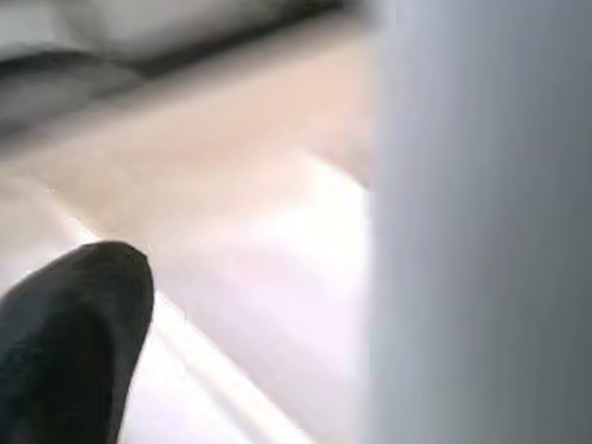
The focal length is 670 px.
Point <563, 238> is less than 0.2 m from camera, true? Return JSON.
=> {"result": true}
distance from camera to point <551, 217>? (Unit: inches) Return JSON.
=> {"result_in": 3}
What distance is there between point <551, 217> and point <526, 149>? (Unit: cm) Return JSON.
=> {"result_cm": 1}
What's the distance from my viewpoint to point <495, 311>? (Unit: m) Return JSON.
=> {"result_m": 0.10}
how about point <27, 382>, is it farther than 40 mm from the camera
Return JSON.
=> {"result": true}
